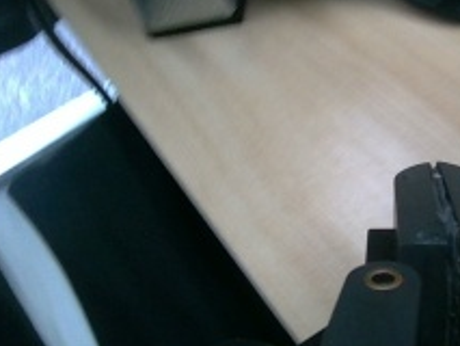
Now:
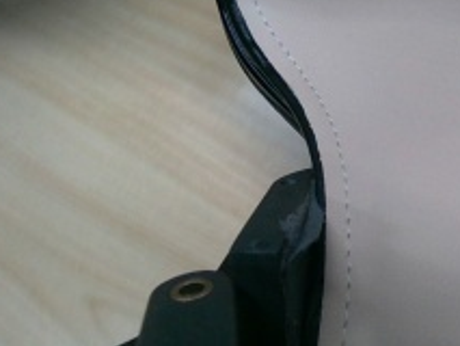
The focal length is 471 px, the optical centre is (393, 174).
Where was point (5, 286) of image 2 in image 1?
[425, 115]
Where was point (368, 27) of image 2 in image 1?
out of view
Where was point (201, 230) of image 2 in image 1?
out of view
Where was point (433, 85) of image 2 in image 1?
out of view
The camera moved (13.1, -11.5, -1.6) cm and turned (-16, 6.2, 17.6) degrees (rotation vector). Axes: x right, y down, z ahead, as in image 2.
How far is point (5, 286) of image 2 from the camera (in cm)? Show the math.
Match in image 1: (425, 115)
Lens distortion: too large to triangulate
Depth ≈ 18.3 cm
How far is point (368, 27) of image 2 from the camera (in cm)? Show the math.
Match in image 1: out of view, so can't triangulate
Depth ≈ 8.9 cm
